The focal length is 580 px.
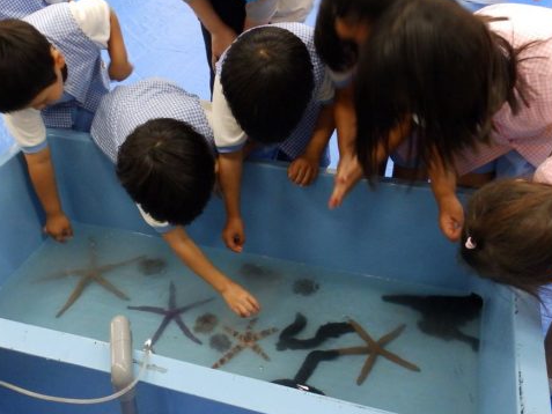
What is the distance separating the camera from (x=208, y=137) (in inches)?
48.0

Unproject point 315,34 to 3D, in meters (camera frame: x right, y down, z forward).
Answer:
(0.07, -0.32, 1.05)

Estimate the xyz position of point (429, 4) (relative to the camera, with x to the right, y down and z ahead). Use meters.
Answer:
(0.21, -0.28, 0.78)

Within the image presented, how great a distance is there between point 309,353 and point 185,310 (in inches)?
11.7

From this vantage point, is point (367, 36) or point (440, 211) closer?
point (367, 36)

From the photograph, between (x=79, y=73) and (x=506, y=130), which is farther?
(x=79, y=73)

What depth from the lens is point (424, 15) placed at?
0.77 metres

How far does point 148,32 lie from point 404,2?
2039 millimetres

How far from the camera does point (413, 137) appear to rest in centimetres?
105

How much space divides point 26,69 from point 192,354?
26.0 inches

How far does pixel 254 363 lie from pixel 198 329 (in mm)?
154

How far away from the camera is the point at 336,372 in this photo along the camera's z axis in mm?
1182

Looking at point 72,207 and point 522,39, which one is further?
point 72,207

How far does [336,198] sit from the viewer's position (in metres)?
1.17

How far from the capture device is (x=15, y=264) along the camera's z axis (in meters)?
1.42

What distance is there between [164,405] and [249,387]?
0.16 metres

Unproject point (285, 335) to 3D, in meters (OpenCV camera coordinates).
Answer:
(0.02, 0.28, 1.25)

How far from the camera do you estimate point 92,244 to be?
1.49 metres

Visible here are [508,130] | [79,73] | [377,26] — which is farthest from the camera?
[79,73]

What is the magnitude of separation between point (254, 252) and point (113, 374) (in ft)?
2.18

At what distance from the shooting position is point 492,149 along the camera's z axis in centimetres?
113

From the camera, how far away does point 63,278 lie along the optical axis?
1.41 m

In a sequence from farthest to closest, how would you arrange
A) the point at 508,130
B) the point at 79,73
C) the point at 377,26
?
the point at 79,73
the point at 508,130
the point at 377,26
